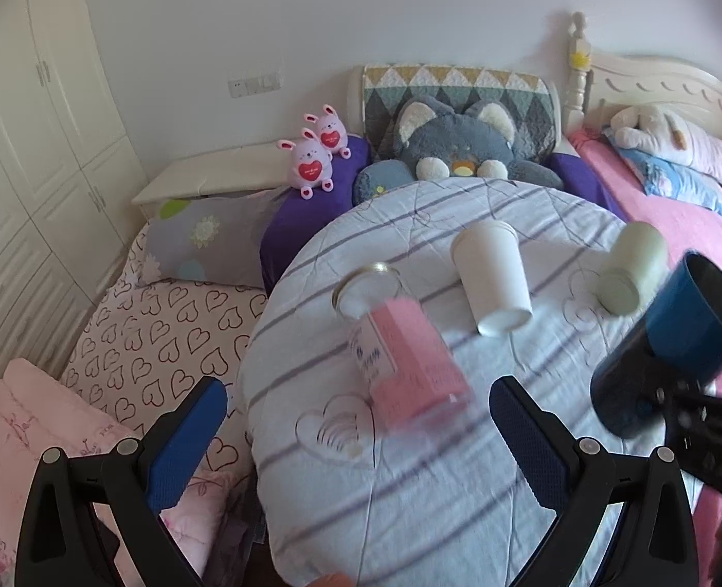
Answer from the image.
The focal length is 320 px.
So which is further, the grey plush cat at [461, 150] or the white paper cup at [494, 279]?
Of the grey plush cat at [461, 150] and the white paper cup at [494, 279], the one with the larger depth is the grey plush cat.
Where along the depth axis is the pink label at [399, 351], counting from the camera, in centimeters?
The depth of the pink label at [399, 351] is 20.7 cm.
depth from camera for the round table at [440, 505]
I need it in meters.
The round table at [440, 505] lies at roughly 0.186 m from the camera.
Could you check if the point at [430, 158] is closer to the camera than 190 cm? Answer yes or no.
Yes.
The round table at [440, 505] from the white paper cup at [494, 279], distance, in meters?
The direct distance between the round table at [440, 505] and the white paper cup at [494, 279] works out to 0.187 m.
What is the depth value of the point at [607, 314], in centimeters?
The depth of the point at [607, 314] is 26.8 cm.
